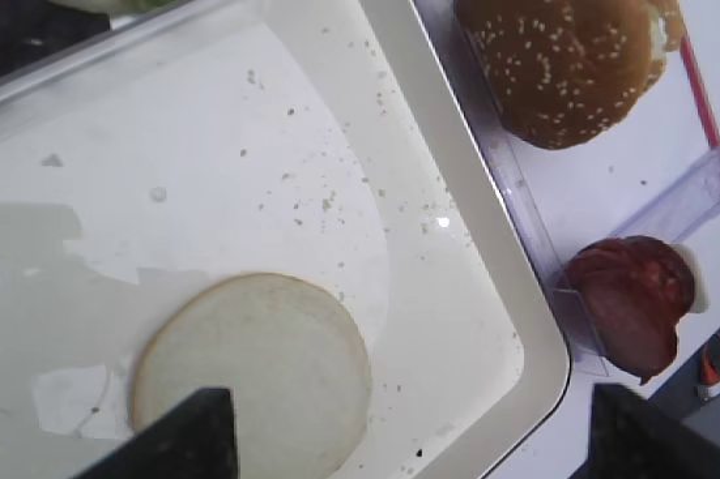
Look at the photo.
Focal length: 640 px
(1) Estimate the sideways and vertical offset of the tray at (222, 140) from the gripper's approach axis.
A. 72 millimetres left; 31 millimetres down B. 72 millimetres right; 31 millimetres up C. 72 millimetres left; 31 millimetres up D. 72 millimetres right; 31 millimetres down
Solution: C.
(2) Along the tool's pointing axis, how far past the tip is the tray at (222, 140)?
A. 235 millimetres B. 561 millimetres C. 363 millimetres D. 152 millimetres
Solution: D.
